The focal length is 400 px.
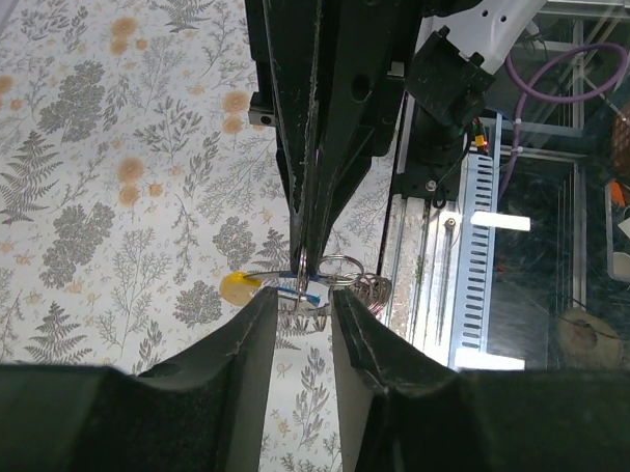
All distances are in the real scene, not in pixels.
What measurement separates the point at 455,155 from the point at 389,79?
1.237ft

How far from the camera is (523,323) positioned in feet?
1.495

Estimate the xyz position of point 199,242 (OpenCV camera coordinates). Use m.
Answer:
(-0.151, 0.008, 0.528)

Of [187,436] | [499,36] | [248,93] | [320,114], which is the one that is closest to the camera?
[187,436]

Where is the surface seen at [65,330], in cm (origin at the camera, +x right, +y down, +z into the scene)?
(-31.6, 12.0, 50.1)

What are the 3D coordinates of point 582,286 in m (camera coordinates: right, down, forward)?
(0.310, 0.059, 0.464)

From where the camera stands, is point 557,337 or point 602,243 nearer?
point 557,337

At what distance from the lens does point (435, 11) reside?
26.1 centimetres

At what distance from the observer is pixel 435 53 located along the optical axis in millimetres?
418

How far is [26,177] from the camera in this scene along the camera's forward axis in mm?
589

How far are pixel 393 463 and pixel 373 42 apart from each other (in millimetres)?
140

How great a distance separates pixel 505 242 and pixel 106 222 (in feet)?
1.717

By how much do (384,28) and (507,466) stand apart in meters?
0.149

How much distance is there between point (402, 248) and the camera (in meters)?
0.500

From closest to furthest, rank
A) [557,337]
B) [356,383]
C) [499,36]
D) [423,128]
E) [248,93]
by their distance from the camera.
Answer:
1. [356,383]
2. [499,36]
3. [557,337]
4. [423,128]
5. [248,93]

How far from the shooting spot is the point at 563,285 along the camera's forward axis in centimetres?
46.6

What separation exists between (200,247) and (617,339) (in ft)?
1.639

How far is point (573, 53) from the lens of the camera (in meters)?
0.572

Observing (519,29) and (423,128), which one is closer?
(519,29)

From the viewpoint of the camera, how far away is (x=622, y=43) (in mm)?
590

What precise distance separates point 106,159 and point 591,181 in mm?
660

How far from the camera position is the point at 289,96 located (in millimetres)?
161

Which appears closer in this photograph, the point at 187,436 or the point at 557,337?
the point at 187,436
